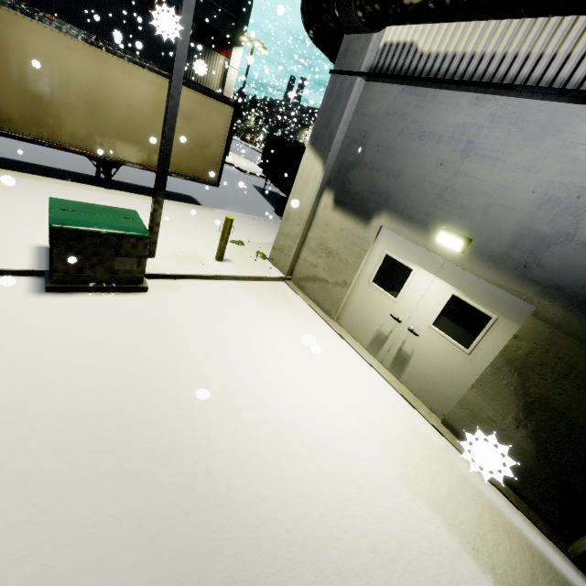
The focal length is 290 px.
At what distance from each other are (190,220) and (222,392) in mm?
6986

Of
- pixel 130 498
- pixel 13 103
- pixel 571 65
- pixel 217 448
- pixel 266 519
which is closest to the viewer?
pixel 130 498

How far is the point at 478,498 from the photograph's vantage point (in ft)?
13.5

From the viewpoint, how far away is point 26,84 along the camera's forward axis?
6.98 meters

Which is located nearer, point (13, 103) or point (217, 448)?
point (217, 448)

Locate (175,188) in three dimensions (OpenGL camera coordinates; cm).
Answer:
(-537, 479, -1338)

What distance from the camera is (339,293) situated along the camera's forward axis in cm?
698

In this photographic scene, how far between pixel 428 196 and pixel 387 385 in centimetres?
363

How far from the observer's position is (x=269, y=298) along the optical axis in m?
7.07

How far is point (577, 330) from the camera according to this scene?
3855 mm

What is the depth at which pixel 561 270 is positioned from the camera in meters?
3.96

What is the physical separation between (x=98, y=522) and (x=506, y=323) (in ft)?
18.2

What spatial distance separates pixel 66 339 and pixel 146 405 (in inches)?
61.7

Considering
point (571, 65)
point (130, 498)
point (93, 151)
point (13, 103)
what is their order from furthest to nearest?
point (93, 151)
point (13, 103)
point (571, 65)
point (130, 498)

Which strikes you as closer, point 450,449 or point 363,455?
point 363,455

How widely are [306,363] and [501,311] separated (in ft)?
10.7

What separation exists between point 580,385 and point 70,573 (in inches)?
227

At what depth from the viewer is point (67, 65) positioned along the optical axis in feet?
23.6

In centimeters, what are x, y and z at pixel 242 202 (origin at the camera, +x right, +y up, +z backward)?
(-269, 477, -1551)

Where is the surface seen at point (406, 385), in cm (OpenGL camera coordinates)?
(224, -182, -579)

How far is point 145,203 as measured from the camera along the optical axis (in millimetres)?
9391

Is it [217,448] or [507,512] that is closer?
[217,448]

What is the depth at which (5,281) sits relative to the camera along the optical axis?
7.59 ft
